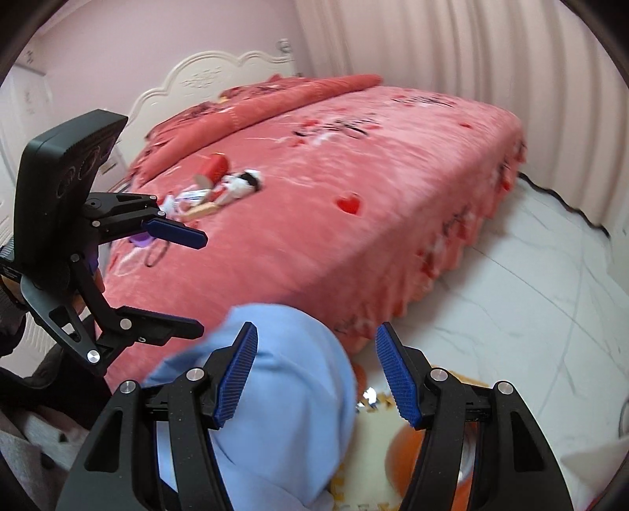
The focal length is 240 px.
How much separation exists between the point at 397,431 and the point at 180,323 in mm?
585

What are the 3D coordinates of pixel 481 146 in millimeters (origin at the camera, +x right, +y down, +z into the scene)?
(488, -349, 516)

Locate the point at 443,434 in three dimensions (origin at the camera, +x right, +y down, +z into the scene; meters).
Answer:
(0.036, 0.046, 0.048)

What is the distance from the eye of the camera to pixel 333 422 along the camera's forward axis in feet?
0.770

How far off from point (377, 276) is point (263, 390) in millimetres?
308

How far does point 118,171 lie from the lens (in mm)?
1522

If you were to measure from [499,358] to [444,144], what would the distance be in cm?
66.4

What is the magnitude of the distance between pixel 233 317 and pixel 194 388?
0.215m

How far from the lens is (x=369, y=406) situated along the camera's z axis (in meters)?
0.542

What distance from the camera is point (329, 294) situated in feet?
1.226

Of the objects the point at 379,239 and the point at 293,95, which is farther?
the point at 293,95

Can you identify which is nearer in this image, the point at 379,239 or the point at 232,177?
the point at 379,239

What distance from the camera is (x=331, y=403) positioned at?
9.34 inches

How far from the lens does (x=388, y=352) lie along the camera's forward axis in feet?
0.325

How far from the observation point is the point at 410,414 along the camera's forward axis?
6.6cm

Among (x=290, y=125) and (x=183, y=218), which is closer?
(x=183, y=218)

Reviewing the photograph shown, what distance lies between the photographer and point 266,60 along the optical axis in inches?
68.16

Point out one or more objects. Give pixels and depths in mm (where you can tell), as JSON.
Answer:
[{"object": "white headboard", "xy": [220, 74], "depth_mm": 1594}, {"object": "purple scrap", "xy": [141, 239]}, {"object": "red can", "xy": [214, 167], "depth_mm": 519}]
